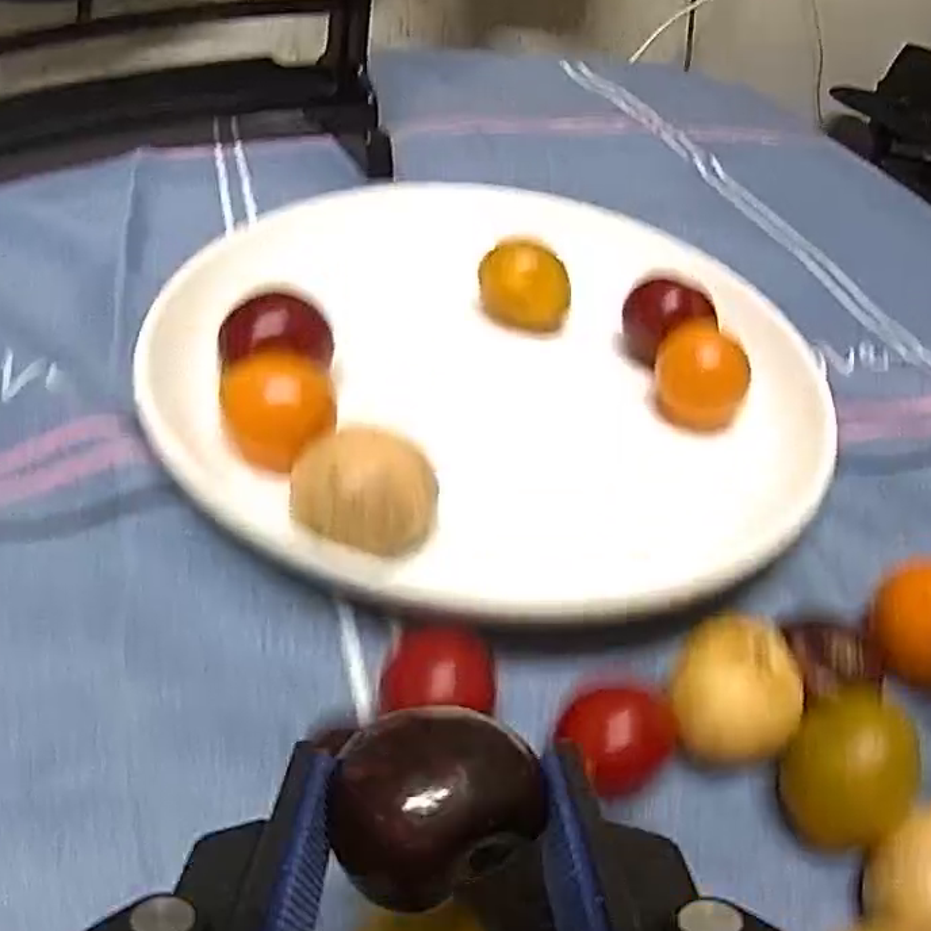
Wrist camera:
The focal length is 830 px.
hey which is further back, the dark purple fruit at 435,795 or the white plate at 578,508 The white plate
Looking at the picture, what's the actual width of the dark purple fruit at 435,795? 0.031 m
